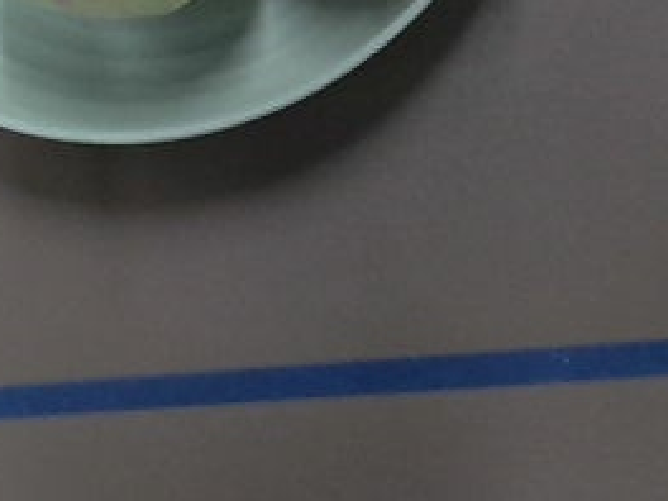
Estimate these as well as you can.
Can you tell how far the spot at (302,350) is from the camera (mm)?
344
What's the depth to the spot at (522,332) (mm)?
341
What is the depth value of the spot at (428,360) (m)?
0.34
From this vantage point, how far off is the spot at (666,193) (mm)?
342
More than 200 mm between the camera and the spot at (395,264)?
Yes
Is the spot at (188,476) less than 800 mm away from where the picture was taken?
Yes
